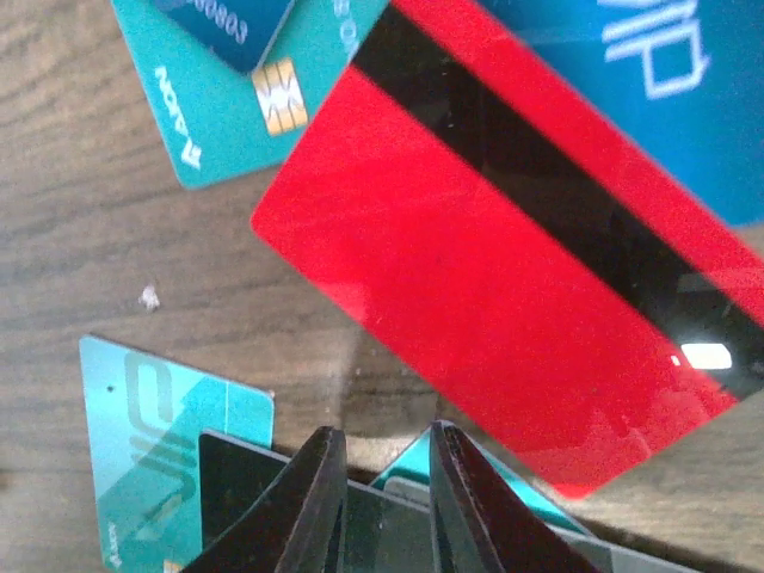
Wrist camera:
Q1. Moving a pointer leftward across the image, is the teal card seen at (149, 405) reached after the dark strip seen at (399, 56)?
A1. yes

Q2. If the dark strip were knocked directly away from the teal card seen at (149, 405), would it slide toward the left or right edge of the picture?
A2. right

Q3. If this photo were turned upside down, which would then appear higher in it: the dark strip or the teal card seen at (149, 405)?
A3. the teal card

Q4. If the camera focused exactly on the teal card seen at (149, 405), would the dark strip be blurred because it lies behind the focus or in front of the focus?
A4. in front of the focus

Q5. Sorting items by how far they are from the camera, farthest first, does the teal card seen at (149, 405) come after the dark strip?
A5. no

